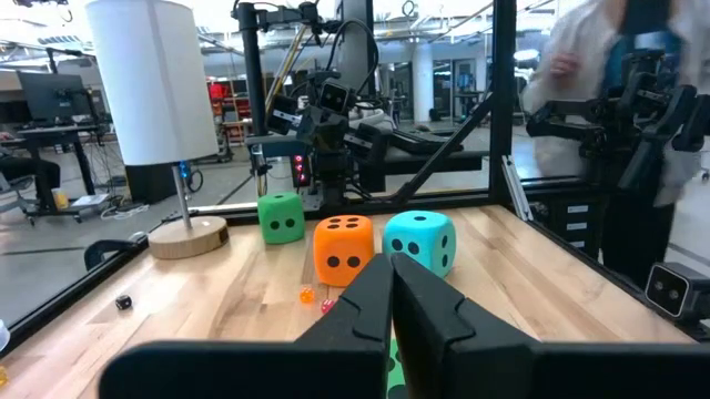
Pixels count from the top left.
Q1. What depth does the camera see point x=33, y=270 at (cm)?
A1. 270.5 centimeters.

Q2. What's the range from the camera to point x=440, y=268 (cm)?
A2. 48.9 centimeters.

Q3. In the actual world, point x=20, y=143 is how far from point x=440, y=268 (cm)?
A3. 493.4 centimeters.

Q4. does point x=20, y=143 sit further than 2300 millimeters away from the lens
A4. Yes.

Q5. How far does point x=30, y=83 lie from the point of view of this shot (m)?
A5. 3.692 meters.

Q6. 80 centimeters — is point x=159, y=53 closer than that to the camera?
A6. Yes.

